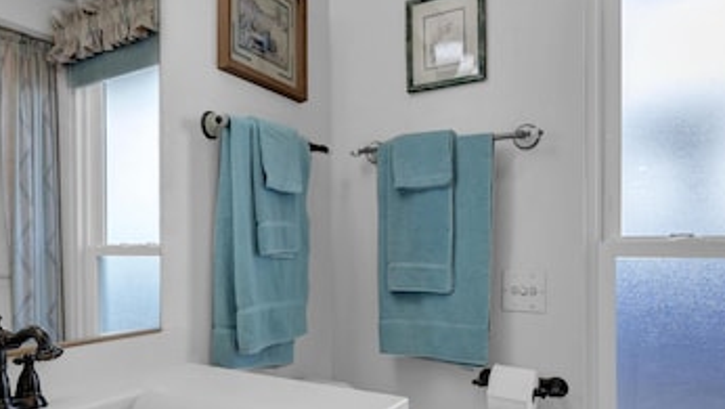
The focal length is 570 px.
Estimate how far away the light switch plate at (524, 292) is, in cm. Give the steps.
Edge pixels: (501, 292), (546, 292)
Actual span: about 12.8 cm
Span in pixels = 546 - 501 = 45 px
Distance from the camera = focal length * actual span / span in pixels = 570 * 12.8 / 45 = 162.1 cm
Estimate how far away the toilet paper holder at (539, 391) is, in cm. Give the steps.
Edge pixels: (473, 378), (569, 390)
Actual span: about 26.3 cm
Span in pixels = sqrt((569 - 473)^2 + (390 - 378)^2) = 97 px
Distance from the camera = focal length * actual span / span in pixels = 570 * 26.3 / 97 = 154.5 cm
